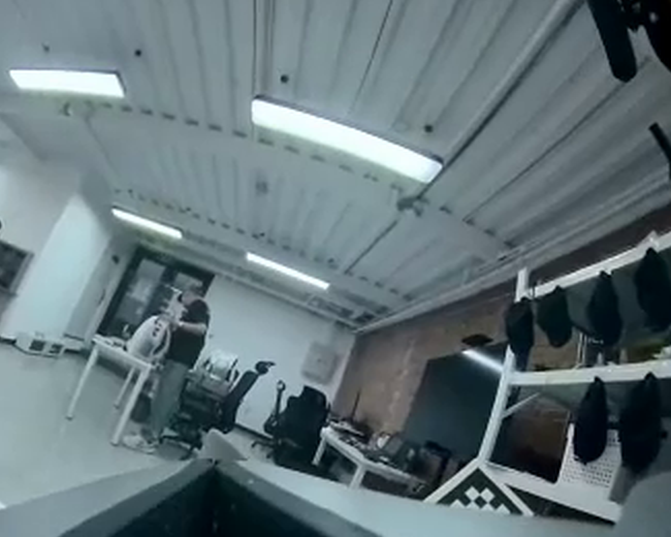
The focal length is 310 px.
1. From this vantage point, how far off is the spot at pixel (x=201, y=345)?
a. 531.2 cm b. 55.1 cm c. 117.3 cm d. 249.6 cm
d. 249.6 cm
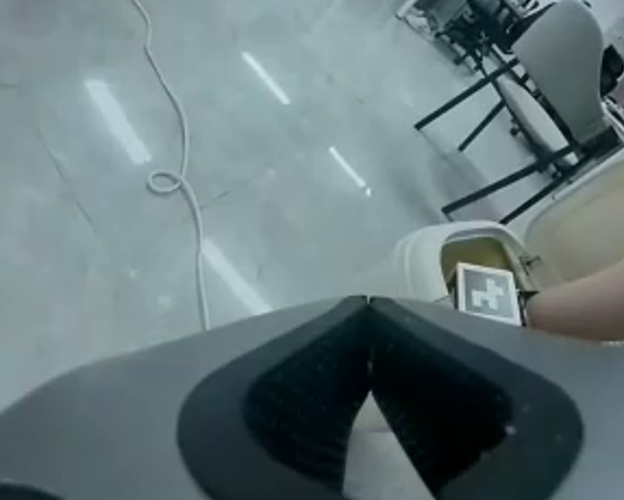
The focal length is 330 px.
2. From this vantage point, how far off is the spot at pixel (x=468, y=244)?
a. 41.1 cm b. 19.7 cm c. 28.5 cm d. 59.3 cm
a. 41.1 cm
